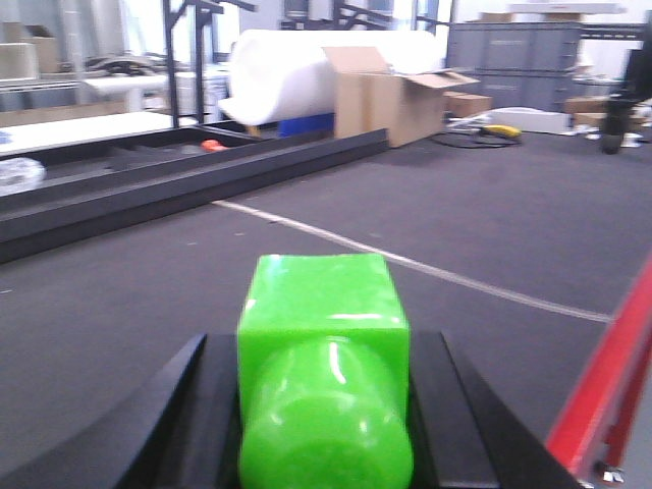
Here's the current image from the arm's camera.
Q: Is it the surface at (x=462, y=129) or the surface at (x=420, y=254) that's closer to the camera?
A: the surface at (x=420, y=254)
Q: does the surface at (x=309, y=344) sit further than 0.2 meters away from the lens
(yes/no)
A: no
Q: Where along the depth axis is the surface at (x=420, y=320), counting from the camera?
A: 0.729 meters
Q: Checking: how far is the surface at (x=418, y=147) from my camera right now?
A: 1.830 meters
Q: How far is the surface at (x=418, y=472) from where the picture was taken?
A: 0.085 meters
Q: Tell me how far into the scene the surface at (x=178, y=452) sits, measured from the camera.
A: 0.086 meters
